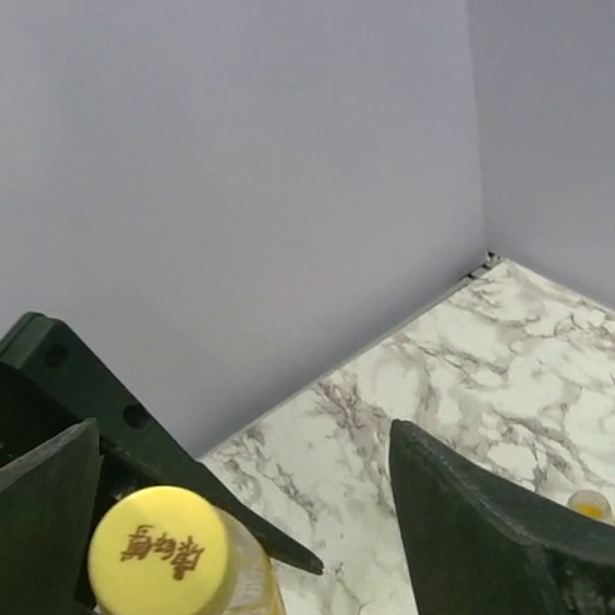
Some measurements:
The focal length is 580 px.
Q: What is the fingertip distance to the yellow bottle at (183,581)? Tell me briefly.
A: The separation between the fingertips and the yellow bottle at (183,581) measures 4.1 cm.
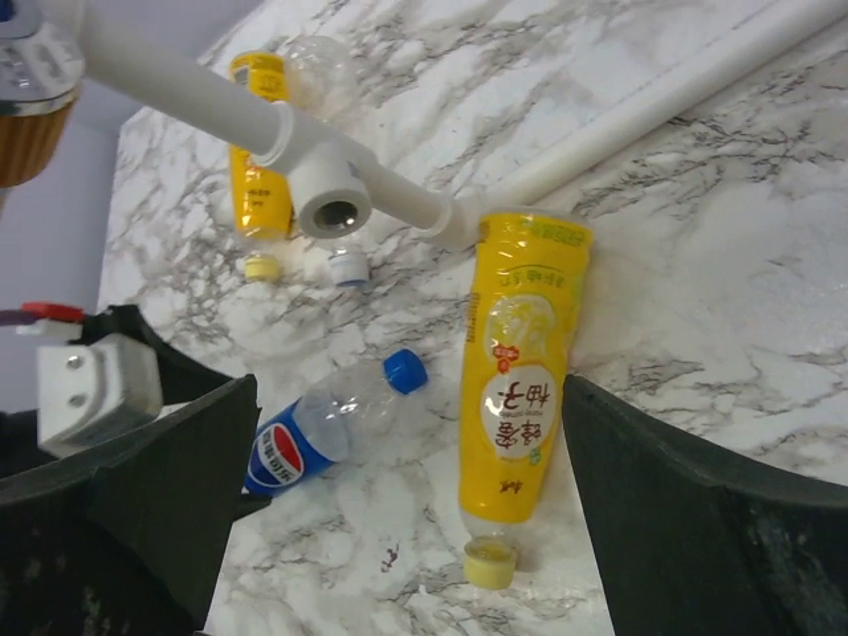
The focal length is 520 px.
Q: What is the fingertip distance to the yellow bottle at (531,255)? Tell me briefly.
A: The separation between the fingertips and the yellow bottle at (531,255) measures 14.8 cm.
